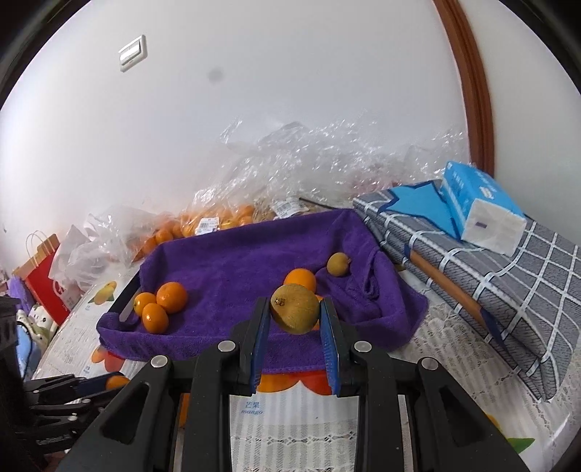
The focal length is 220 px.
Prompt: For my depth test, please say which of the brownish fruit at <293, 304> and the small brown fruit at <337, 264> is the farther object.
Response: The small brown fruit

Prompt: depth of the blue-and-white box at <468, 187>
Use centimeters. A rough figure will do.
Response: 20 cm

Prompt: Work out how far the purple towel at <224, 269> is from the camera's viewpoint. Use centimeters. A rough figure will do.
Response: 30 cm

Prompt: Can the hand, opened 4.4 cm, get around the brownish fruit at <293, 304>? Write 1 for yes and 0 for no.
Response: 1

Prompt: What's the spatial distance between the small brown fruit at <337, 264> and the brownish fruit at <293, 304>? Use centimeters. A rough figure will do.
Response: 13 cm

